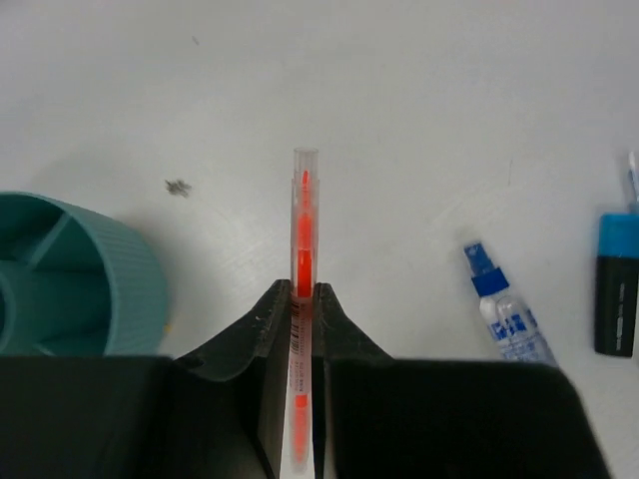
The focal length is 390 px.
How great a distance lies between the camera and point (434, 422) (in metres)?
0.030

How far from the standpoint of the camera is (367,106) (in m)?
0.309

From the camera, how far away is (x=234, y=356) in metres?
0.078

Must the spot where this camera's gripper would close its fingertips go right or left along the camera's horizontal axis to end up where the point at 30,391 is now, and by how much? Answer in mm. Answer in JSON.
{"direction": "left", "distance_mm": 18}

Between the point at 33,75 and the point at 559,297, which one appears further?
the point at 33,75

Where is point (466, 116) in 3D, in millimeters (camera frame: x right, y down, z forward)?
(118, -101, 303)

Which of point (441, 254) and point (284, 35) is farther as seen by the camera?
point (284, 35)

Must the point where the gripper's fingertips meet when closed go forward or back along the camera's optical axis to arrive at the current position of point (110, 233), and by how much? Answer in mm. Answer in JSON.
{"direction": "forward", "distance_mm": 92}

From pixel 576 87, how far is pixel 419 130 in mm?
124

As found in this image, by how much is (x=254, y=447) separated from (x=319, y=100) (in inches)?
11.28

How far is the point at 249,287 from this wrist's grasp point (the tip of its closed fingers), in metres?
0.164

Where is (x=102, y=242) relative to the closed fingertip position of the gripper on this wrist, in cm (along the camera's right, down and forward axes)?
(-11.7, -1.9, 7.3)

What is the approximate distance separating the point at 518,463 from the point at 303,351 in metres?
0.135

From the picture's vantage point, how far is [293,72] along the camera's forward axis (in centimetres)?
31.6

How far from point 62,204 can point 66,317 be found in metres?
0.070

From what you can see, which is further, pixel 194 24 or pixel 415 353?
pixel 194 24

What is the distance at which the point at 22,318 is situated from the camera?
8.22 inches

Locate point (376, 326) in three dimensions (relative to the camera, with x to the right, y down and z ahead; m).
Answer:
(0.046, 0.061, 0.296)

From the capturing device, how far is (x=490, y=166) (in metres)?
0.298

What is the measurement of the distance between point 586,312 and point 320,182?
0.221 meters

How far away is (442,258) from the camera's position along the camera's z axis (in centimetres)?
29.6

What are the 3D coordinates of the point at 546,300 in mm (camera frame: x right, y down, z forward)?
(172, 41, 287)

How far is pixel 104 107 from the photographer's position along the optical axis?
0.325 m

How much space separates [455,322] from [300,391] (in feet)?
0.543

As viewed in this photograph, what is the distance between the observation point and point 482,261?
0.276m
